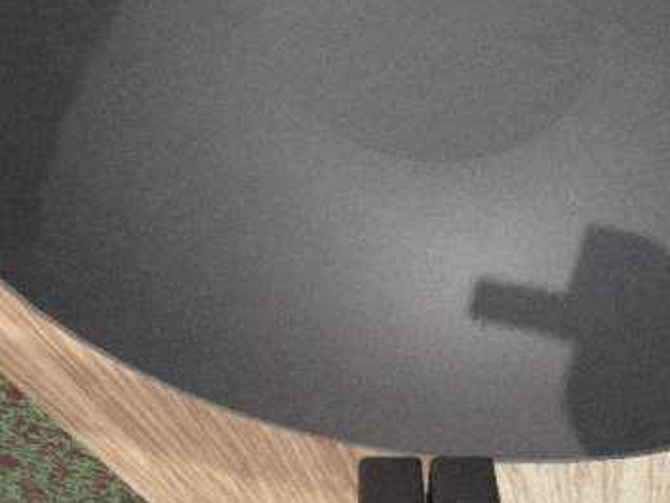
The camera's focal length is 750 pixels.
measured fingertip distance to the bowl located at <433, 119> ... 0.109 m.
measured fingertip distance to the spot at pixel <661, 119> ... 0.109 m.
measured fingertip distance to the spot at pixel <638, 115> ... 0.110 m.
